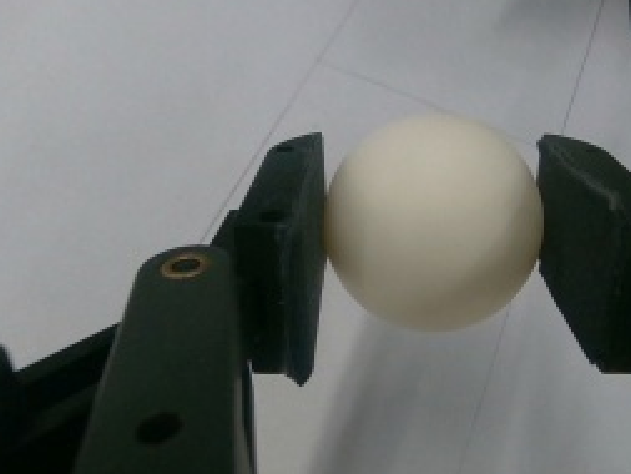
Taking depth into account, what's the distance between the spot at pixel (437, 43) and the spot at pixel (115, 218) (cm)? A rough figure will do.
approx. 13 cm

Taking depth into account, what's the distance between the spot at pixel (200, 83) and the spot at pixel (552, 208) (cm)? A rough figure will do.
approx. 15 cm

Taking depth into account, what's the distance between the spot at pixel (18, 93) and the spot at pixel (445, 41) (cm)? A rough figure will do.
approx. 15 cm

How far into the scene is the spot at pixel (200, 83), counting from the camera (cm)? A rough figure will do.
approx. 19 cm

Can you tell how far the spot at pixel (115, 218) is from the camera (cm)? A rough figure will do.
approx. 17 cm

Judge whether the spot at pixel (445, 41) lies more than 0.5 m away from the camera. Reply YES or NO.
NO

